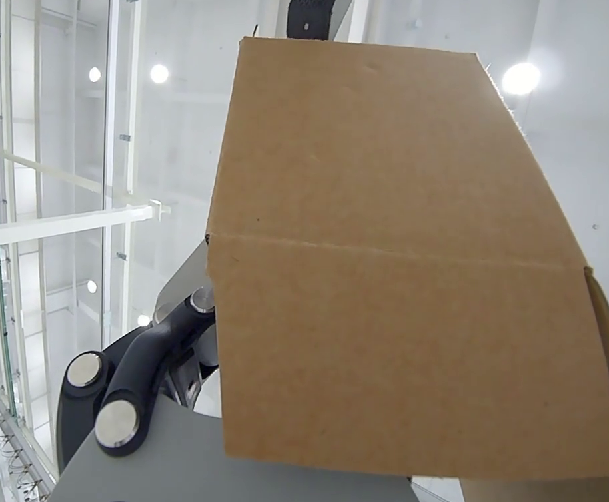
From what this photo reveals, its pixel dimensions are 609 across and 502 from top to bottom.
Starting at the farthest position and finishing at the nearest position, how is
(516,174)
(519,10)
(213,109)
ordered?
(213,109), (519,10), (516,174)

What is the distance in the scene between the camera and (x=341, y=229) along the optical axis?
0.213 ft

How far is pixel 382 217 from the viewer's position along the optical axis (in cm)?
6.8

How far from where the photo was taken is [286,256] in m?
0.061

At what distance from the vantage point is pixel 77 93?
3.614 metres

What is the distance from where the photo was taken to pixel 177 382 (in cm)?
7.9

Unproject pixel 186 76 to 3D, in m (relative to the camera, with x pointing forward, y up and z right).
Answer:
(3.474, 2.109, -1.446)

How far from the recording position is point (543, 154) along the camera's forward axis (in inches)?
98.33

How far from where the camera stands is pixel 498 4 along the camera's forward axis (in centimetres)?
232.1

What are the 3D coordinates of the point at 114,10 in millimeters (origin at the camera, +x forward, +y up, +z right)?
(2672, 2462, -1942)

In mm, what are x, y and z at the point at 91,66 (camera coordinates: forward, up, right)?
(3467, 2375, -2774)

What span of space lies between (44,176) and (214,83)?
104.78 inches

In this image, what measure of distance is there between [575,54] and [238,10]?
307.4 cm

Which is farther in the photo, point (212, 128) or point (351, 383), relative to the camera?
point (212, 128)

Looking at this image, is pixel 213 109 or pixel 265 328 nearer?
pixel 265 328

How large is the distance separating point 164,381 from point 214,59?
4.104 meters

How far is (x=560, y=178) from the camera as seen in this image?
8.211 feet

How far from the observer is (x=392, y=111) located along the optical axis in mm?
83

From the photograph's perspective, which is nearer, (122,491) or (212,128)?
(122,491)

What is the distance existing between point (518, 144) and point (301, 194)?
57 mm

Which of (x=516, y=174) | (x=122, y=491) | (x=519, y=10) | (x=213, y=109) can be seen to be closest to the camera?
(x=122, y=491)

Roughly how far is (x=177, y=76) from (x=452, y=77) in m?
4.300
